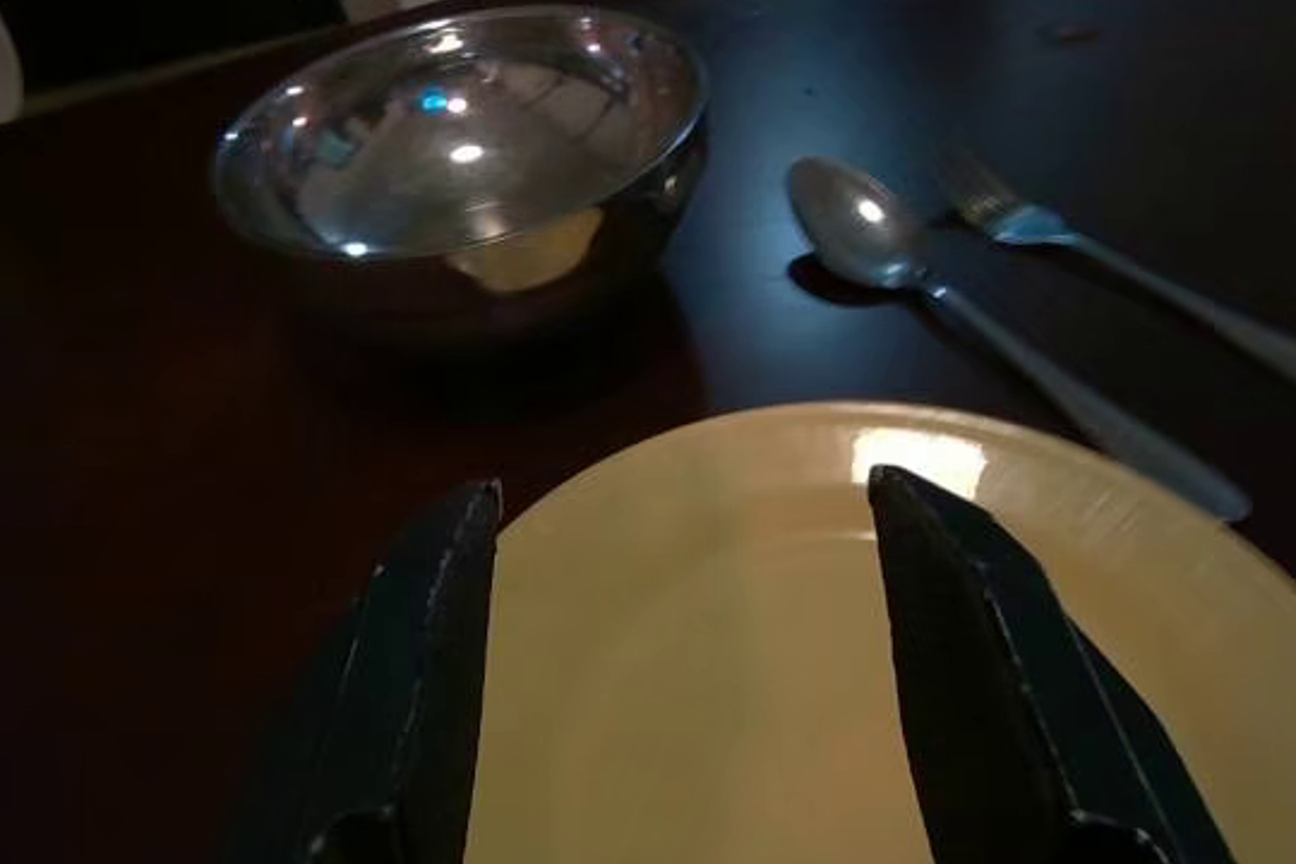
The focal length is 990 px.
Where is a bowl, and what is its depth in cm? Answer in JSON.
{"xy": [464, 181], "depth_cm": 36.3}
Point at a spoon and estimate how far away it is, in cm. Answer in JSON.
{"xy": [858, 224], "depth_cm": 33.5}
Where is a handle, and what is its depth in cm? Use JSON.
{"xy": [1105, 421], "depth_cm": 27.8}
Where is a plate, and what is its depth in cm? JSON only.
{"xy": [692, 795], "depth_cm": 21.7}
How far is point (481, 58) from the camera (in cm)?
37.6
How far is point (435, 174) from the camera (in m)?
0.363
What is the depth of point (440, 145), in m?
0.367
